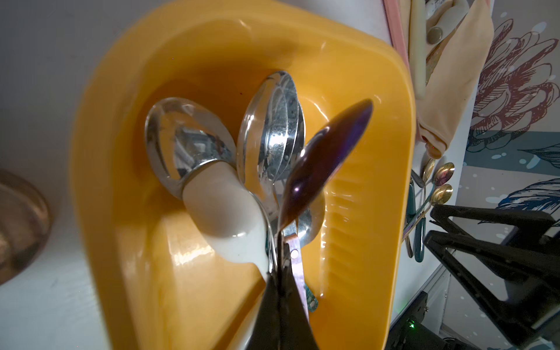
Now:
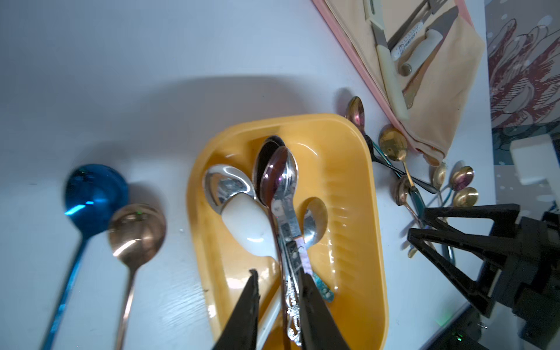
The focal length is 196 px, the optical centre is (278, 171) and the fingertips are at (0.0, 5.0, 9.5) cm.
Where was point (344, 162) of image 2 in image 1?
[370, 136]
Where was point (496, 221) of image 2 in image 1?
[522, 229]
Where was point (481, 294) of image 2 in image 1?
[520, 322]
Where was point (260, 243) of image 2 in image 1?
[242, 245]
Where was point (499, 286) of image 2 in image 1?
[555, 320]
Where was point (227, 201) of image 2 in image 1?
[192, 174]
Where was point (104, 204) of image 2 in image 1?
out of view
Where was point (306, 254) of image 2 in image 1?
[299, 258]
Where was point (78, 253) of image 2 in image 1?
out of view
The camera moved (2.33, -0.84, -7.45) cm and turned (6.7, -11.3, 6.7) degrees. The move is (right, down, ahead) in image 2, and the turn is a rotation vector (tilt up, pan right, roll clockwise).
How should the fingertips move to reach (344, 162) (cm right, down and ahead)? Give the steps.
Match in image 1: (370, 136)
Lens distortion: small
Corrected for the turn = (370, 136) rotated by (-6.7, 11.3, -6.7) degrees = (416, 143)
Parallax in x = 416 − 344 = 72 px
Pixels from centre = 416 − 278 = 138 px
Depth = (focal length × move right − pixels from centre × move ahead) / parallax = (196 × 2.33 − 138 × (-7.45)) / 72 = (456.68 − (-1028.1)) / 72 = 1484.78 / 72 = 20.6 cm
Right of the camera = (x − centre x) × depth / focal length = (344 − 278) × 20.6 / 196 = 6.9 cm
Down from the camera = (y − centre y) × depth / focal length = (162 − 171) × 20.6 / 196 = -0.9 cm
Offset = (right, down, depth) − fingertips = (6.9, -0.9, 20.6) − (0.0, 5.0, 9.5) = (6.9, -5.9, 11.1) cm
Would closing now pinch that exact spot? no
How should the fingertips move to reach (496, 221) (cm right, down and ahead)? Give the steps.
Match in image 1: (522, 229)
Lens distortion: small
Corrected for the turn = (522, 229) rotated by (-6.7, 11.3, -6.7) degrees = (682, 237)
Parallax in x = 682 − 496 = 186 px
Pixels from centre = 682 − 278 = 404 px
Depth = (focal length × move right − pixels from centre × move ahead) / parallax = (196 × 2.33 − 404 × (-7.45)) / 186 = (456.68 − (-3009.8)) / 186 = 3466.48 / 186 = 18.6 cm
Right of the camera ≈ 20.7 cm
Down from the camera ≈ 4.4 cm
Offset = (right, down, depth) − fingertips = (20.7, 4.4, 18.6) − (0.0, 5.0, 9.5) = (20.7, -0.6, 9.1) cm
Would closing now pinch that exact spot? no
